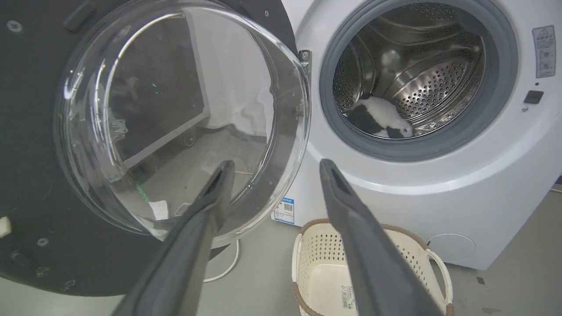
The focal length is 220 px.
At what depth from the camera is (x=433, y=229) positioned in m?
0.524

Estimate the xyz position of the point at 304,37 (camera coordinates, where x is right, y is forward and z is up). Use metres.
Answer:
(0.050, 0.428, 0.233)

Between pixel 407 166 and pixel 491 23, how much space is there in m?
0.294

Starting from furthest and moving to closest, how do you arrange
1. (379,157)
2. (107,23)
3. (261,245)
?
(261,245), (379,157), (107,23)

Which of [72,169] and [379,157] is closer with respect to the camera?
[72,169]

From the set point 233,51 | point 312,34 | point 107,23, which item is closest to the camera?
point 107,23

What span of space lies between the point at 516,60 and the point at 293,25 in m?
0.387

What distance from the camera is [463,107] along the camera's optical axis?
42.7 centimetres

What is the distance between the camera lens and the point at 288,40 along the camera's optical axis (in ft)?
1.172

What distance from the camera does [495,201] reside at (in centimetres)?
43.5

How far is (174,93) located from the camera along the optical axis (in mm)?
220

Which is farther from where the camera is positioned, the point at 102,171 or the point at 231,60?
the point at 231,60

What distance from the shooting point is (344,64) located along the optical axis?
29.87 inches

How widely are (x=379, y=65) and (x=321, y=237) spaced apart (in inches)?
23.56

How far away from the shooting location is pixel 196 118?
241mm

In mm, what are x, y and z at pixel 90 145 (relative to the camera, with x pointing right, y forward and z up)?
(-161, 177, 6)

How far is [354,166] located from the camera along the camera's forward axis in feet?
1.750

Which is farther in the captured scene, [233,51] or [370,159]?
[370,159]

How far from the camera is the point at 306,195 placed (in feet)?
2.012

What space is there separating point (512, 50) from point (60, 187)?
0.619 meters

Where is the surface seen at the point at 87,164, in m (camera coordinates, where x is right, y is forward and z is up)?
(-0.167, 0.180, -0.010)

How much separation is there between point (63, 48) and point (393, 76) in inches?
32.31

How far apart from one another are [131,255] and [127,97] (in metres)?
0.177
